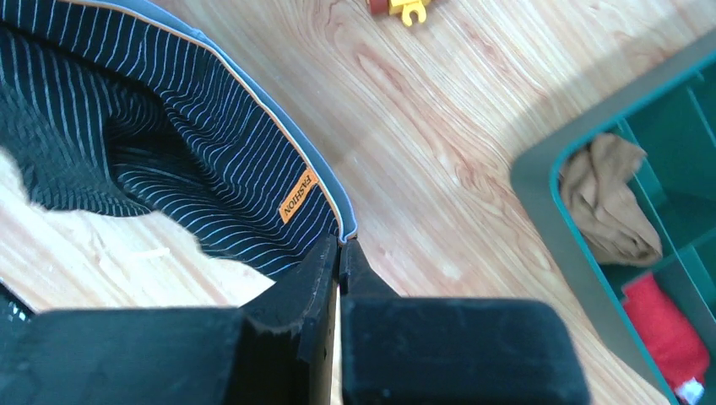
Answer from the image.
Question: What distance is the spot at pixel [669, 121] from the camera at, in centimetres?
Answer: roughly 28 cm

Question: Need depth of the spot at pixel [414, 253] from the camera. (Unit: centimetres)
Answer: roughly 32 cm

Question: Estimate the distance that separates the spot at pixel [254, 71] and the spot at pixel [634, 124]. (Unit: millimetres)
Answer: roughly 324 mm

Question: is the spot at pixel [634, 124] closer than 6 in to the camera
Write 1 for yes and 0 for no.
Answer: 0

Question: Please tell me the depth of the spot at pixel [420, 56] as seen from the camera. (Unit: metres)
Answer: roughly 0.30 m

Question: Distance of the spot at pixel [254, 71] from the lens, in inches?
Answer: roughly 12 in

